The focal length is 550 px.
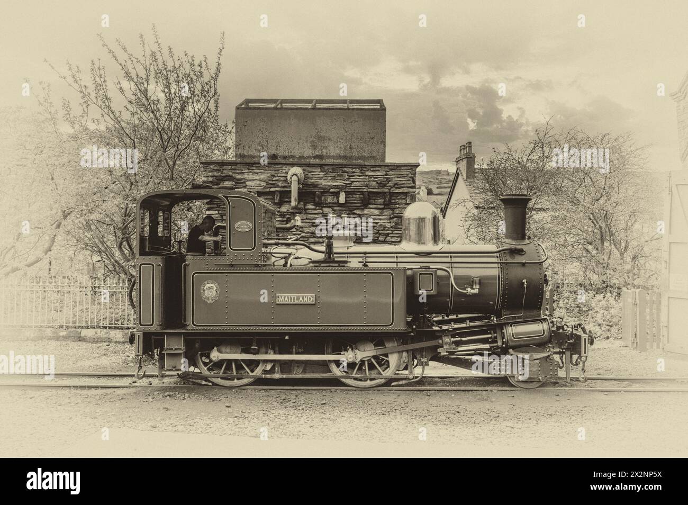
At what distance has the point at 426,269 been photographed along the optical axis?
6.69 metres

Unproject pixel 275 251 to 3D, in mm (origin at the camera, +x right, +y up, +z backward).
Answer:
(-862, 17, -6910)

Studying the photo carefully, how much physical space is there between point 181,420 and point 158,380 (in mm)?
1696

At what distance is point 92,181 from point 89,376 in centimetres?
420

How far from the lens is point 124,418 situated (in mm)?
5926

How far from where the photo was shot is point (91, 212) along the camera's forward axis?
10.3 meters

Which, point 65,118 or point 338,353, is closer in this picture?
point 338,353

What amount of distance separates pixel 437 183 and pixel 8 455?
15967 mm

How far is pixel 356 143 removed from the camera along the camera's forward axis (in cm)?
1126

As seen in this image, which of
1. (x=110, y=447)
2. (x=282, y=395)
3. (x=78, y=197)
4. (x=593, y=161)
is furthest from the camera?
(x=593, y=161)

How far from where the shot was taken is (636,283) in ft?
40.1

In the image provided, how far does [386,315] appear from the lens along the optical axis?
6414 millimetres

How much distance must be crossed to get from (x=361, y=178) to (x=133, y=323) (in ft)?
17.1

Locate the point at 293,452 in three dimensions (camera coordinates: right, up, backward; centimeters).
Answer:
(-47, -184, -506)

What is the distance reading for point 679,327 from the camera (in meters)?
9.27

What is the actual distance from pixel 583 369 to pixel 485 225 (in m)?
6.18

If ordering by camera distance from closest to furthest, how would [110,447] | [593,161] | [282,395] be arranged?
[110,447] → [282,395] → [593,161]

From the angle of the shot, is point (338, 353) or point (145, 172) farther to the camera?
point (145, 172)

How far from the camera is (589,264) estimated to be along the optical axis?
40.8ft

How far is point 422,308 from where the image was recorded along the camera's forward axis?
6824 millimetres

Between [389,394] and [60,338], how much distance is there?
22.0ft

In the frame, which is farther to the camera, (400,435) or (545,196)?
(545,196)

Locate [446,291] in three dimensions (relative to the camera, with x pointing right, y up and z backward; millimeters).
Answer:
(1263, -480, -6777)
